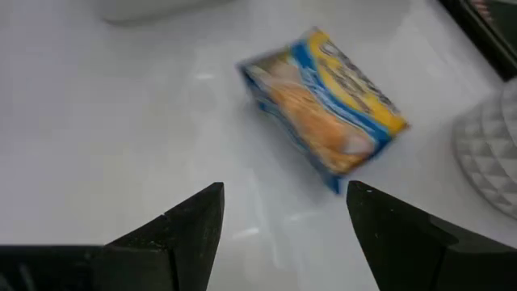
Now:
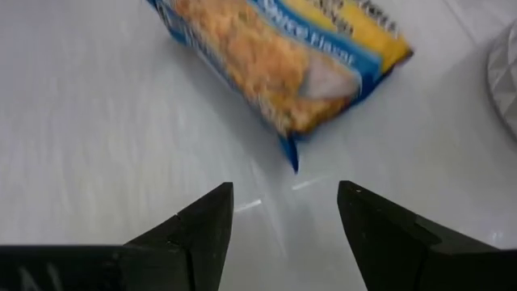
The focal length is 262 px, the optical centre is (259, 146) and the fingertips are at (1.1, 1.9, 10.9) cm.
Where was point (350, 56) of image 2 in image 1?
[370, 129]
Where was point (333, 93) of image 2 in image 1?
[360, 151]
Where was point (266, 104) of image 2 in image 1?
[323, 156]
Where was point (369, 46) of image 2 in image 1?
[382, 123]
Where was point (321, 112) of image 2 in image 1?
[354, 163]
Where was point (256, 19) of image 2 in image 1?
[314, 102]
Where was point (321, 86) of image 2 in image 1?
[353, 146]
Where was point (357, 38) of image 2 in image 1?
[375, 117]
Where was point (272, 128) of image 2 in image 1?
[325, 170]
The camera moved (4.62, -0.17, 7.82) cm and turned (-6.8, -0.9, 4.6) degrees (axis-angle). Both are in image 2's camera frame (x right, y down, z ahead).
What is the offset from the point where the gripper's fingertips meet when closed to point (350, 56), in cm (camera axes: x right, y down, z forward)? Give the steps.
Match in image 1: (370, 129)
Lens distortion: small
Without the rotation = (370, 129) rotated by (6.8, 0.9, -4.6) degrees = (374, 88)
Shift in y = 88 - 56 = 32 px
Pixels from centre = 88 - 146 = -58 px
Depth = (focal length * move down - pixels from centre * move ahead) / shift = (262 * (-0.17) - (-58) * 7.82) / 32 = (-44.54 - (-453.56)) / 32 = 409.02 / 32 = 12.8 cm
Right of the camera = (x - centre x) * depth / focal length = (350 - 259) * 12.8 / 262 = 4.4 cm
Down from the camera = (y - centre y) * depth / focal length = (56 - 146) * 12.8 / 262 = -4.4 cm
Offset = (right, down, depth) - fingertips = (4.4, -4.4, 12.8) - (1.1, 1.9, 10.9) = (3.3, -6.3, 1.9) cm
Would closing now pinch that exact spot? no
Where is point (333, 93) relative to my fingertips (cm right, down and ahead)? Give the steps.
Match in image 1: (360, 151)
Lens distortion: small
Without the rotation = (360, 151) rotated by (6.8, 0.9, -4.6) degrees = (364, 111)
Shift in x = 364 - 333 = 31 px
Pixels from centre = 364 - 259 = 105 px
Depth = (focal length * move right - pixels from centre * move ahead) / shift = (262 * 4.62 - 105 * 7.82) / 31 = (1210.44 - 821.1) / 31 = 389.34 / 31 = 12.6 cm
Right of the camera = (x - centre x) * depth / focal length = (333 - 259) * 12.6 / 262 = 3.6 cm
Down from the camera = (y - centre y) * depth / focal length = (93 - 146) * 12.6 / 262 = -2.5 cm
Offset = (right, down, depth) - fingertips = (3.6, -2.5, 12.6) - (1.1, 1.9, 10.9) = (2.5, -4.4, 1.7) cm
Would closing now pinch that exact spot? no
